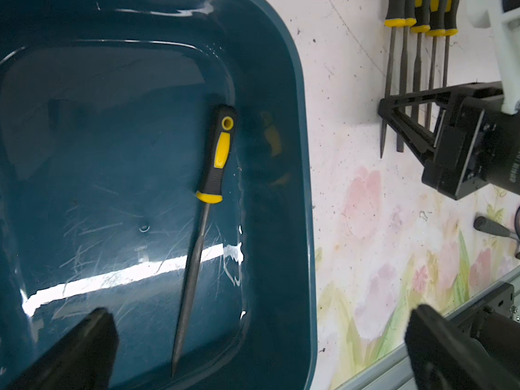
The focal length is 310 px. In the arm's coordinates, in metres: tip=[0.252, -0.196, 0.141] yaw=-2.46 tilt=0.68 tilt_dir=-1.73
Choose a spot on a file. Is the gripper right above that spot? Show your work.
File: pixel (203, 225)
Spot straight below the gripper: (164, 226)
Offset right in the picture ≈ 0.024 m
Offset up in the picture ≈ -0.002 m
Picture right, in the arm's axes = (cos(yaw), sin(yaw)) = (cos(-2.46), sin(-2.46)) = (-0.777, -0.630)
Picture up, in the arm's axes = (-sin(yaw), cos(yaw)) = (0.630, -0.777)
Move = offset right * picture right + offset up * picture up = 0.024 * (-0.777, -0.630) + (-0.002) * (0.630, -0.777) = (-0.020, -0.014) m
Target = tip + move = (0.252, -0.196) + (-0.020, -0.014) = (0.232, -0.210) m
Length of the move = sqrt((-0.020)^2 + (-0.014)^2) = 0.024 m
Lined up (within 0.02 m)? 0.024 >= 0.02, so no
